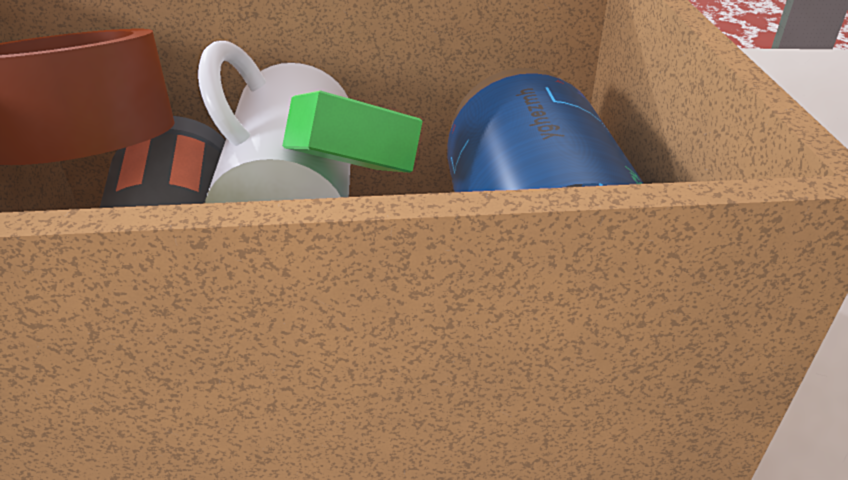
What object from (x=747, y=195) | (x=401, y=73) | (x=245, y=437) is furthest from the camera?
(x=401, y=73)

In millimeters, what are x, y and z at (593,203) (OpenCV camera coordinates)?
(48, -10, 192)

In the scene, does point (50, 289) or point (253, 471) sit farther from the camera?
point (253, 471)

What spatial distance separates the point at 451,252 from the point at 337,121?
0.380 feet

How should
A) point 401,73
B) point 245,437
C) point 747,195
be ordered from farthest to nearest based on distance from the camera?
1. point 401,73
2. point 245,437
3. point 747,195

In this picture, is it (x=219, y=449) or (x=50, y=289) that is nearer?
(x=50, y=289)

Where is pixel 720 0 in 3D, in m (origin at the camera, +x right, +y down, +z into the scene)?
(1.552, -1.254, 3.511)

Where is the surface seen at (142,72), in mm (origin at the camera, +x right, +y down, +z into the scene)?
(-137, -82, 327)

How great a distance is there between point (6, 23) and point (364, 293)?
12.84 inches

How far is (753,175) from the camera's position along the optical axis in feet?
0.814

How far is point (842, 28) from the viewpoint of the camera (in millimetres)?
3189

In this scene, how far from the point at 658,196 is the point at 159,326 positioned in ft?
0.510

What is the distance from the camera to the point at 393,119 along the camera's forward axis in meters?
0.300

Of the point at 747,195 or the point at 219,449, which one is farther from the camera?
the point at 219,449

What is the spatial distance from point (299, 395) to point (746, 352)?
155mm

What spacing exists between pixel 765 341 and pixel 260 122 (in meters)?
0.244

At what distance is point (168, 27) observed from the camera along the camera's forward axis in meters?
0.398

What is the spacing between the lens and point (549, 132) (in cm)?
30.0

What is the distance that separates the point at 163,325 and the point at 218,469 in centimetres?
7.8

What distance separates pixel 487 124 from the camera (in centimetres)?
33.1

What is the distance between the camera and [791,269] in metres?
0.208

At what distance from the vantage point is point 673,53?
12.33 inches

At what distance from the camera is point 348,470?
10.30 inches
